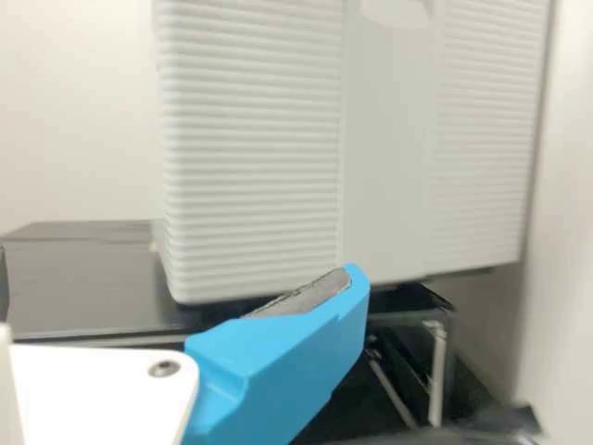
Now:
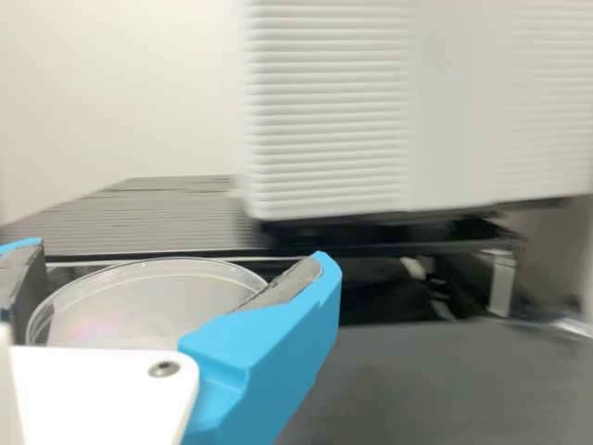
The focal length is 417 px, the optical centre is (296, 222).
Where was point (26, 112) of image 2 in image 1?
out of view
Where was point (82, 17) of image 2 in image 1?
out of view
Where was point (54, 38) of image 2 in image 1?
out of view
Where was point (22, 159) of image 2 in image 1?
out of view
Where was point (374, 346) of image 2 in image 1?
out of view
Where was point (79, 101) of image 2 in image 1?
out of view
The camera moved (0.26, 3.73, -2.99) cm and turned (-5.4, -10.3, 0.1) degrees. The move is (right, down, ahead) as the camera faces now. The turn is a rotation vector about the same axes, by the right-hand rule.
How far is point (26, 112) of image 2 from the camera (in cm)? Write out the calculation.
In image 1: out of view, so can't triangulate
Depth ≈ 98.1 cm
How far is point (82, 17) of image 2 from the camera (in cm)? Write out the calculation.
In image 1: out of view, so can't triangulate
Depth ≈ 92.9 cm
